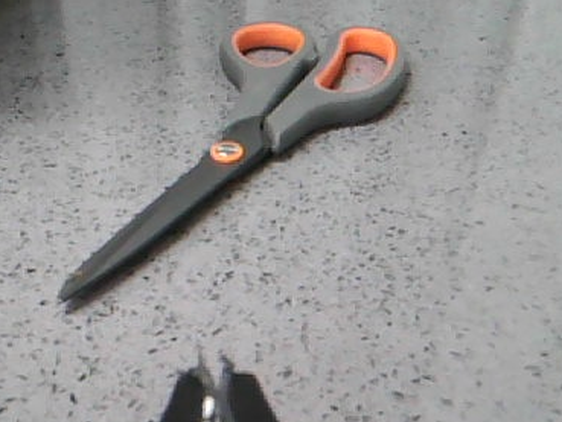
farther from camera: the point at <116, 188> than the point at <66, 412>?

Yes

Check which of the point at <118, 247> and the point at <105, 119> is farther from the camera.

The point at <105, 119>

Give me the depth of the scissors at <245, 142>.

10.0 inches

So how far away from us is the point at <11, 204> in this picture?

9.0 inches

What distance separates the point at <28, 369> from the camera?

6.9 inches

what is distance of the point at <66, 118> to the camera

10.8 inches

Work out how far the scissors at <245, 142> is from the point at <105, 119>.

2.3 inches

